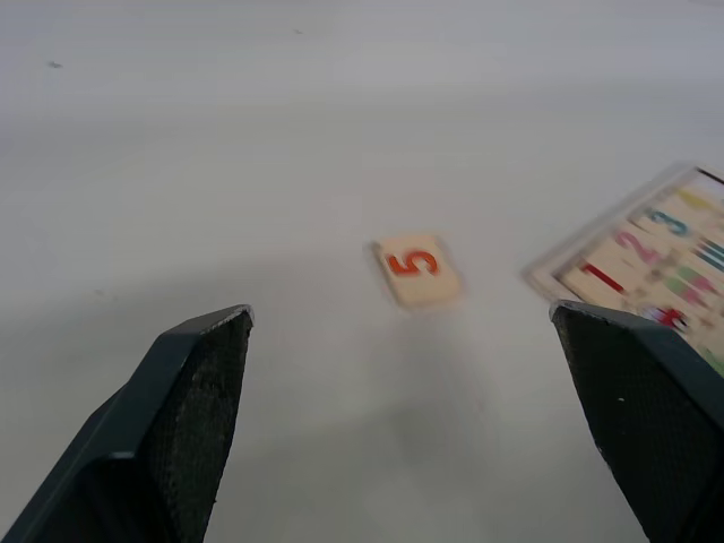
* **the spot at (681,294) camera range:** 18.7 cm
* **the loose tile @ (417,268) camera range:** 17.7 cm
* **the spot at (174,421) camera range:** 6.3 cm
* **the spot at (566,243) camera range:** 19.8 cm
